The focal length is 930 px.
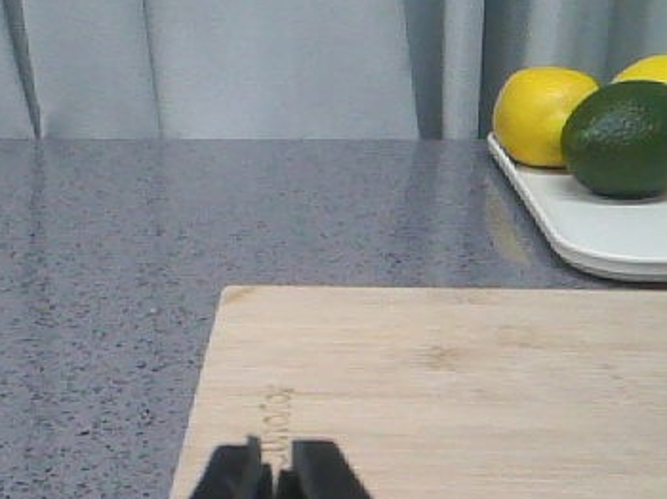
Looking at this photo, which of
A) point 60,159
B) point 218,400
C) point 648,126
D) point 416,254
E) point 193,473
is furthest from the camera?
point 60,159

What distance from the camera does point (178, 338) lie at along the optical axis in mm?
368

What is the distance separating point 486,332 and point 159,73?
1.338ft

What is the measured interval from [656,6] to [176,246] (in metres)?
0.428

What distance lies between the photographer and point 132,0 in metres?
0.652

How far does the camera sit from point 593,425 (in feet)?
0.944

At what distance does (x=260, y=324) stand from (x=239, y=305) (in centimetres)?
1.9

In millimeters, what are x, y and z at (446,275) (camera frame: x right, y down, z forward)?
(53, 12, 441)

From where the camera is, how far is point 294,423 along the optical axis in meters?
0.284

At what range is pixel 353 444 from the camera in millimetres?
275

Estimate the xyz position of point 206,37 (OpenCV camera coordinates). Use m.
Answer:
(-0.091, -0.151, 0.669)

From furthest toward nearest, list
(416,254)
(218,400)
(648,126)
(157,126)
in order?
(157,126) → (648,126) → (416,254) → (218,400)

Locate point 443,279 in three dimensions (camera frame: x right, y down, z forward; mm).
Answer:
(50, 14, 436)

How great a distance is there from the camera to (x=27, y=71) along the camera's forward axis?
2.195 feet

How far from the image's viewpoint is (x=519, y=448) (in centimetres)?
27.4

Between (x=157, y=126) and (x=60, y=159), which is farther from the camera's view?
(x=157, y=126)

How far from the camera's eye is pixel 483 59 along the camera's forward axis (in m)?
0.703

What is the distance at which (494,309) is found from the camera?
14.34 inches

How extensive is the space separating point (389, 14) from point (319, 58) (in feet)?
0.189

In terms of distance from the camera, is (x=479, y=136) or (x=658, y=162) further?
(x=479, y=136)

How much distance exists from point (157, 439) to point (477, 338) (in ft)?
0.399

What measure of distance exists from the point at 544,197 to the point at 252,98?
0.786 ft

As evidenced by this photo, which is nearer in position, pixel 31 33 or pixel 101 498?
pixel 101 498
